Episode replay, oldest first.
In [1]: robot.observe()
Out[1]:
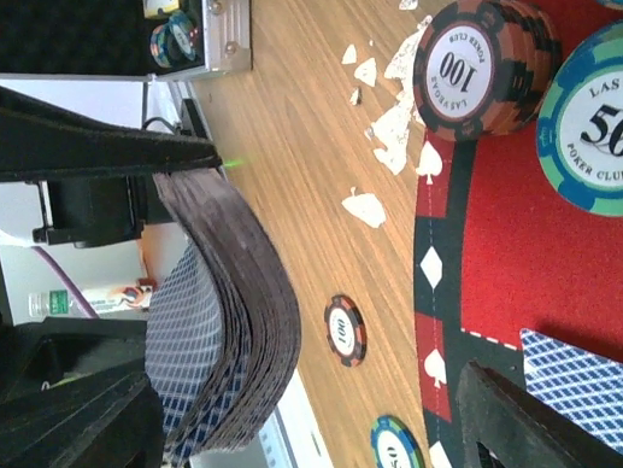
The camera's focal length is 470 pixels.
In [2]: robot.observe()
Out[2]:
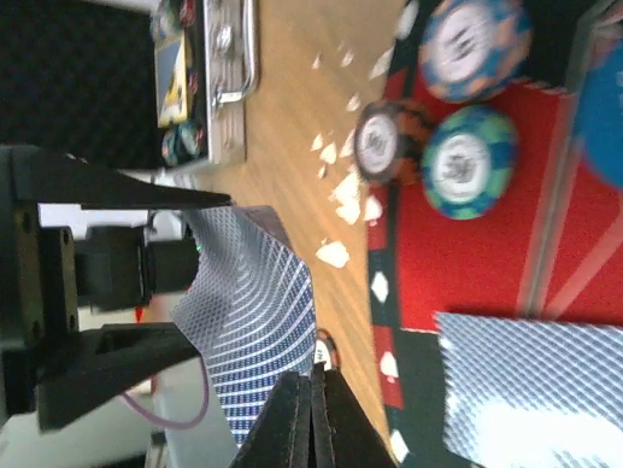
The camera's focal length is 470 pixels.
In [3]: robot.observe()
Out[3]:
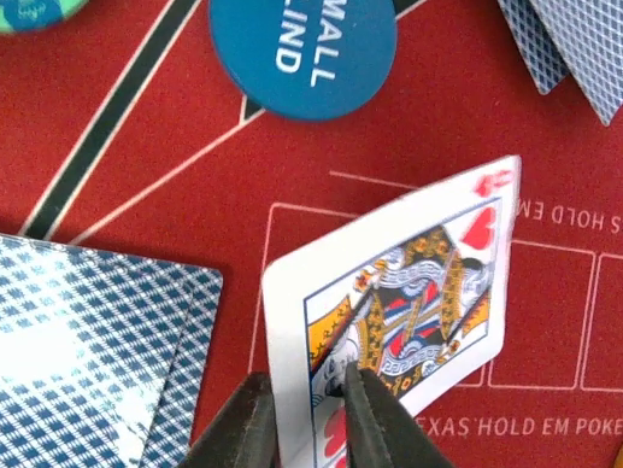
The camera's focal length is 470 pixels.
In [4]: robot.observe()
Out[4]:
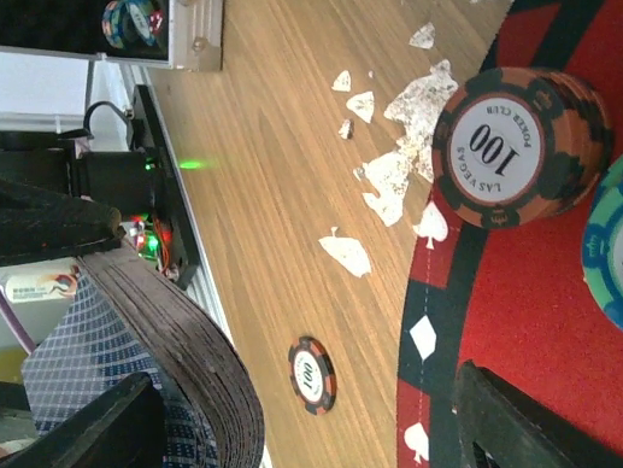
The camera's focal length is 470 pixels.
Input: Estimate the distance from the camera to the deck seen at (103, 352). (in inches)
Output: 4.2
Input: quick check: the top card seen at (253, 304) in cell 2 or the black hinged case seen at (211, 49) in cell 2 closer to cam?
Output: top card
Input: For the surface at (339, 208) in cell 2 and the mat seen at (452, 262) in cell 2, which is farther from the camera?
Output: surface at (339, 208) in cell 2
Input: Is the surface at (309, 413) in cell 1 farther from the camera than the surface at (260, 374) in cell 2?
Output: yes
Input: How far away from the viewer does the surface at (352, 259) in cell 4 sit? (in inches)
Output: 8.2
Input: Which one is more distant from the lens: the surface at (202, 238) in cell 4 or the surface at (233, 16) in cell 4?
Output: surface at (202, 238) in cell 4
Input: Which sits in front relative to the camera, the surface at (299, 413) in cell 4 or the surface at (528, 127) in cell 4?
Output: surface at (528, 127) in cell 4
